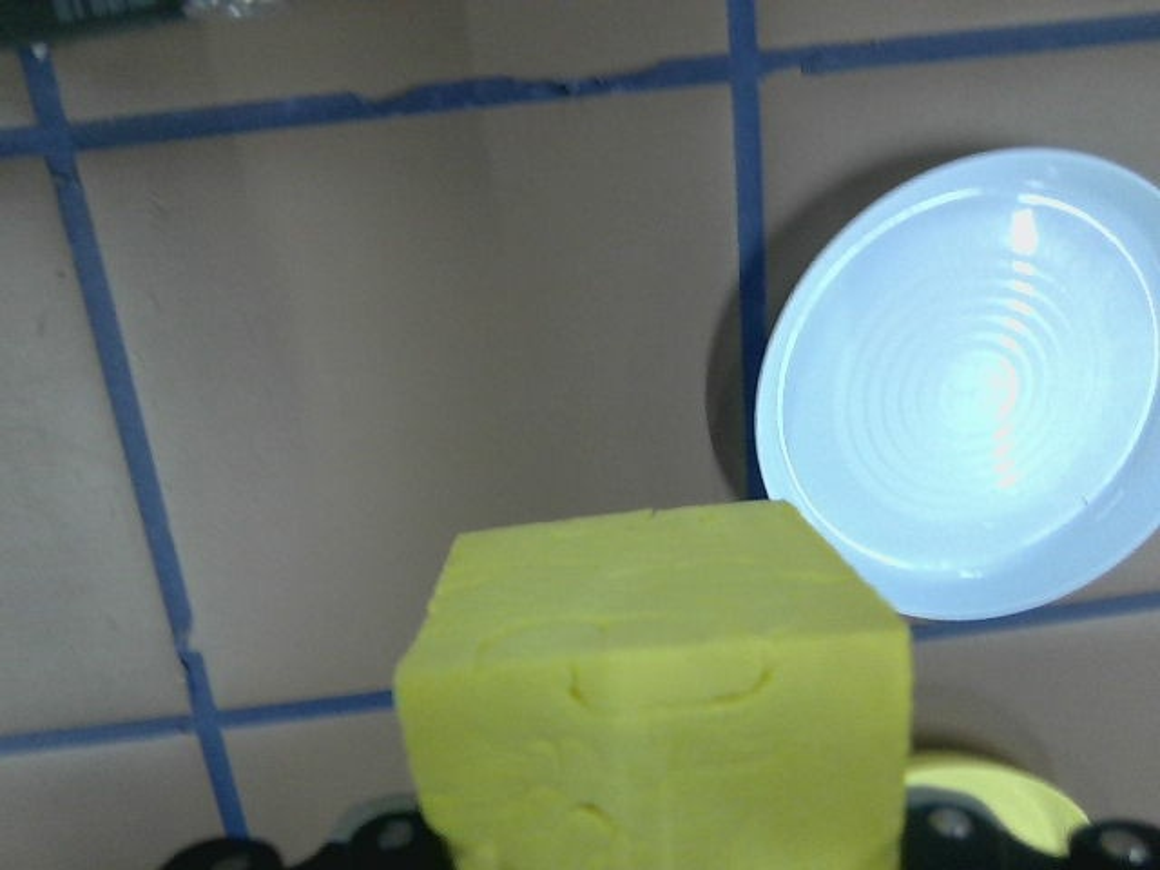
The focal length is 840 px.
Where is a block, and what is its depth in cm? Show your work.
Location: (646, 689)
Edges: (396, 686), (910, 686)
Span in pixels = 910 - 396 = 514 px
Actual span: about 6.3 cm
Depth = focal length * actual span / span in pixels = 840 * 6.3 / 514 = 10.3 cm
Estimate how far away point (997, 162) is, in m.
0.297
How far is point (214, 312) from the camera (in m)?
0.306
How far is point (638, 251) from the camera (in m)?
0.309
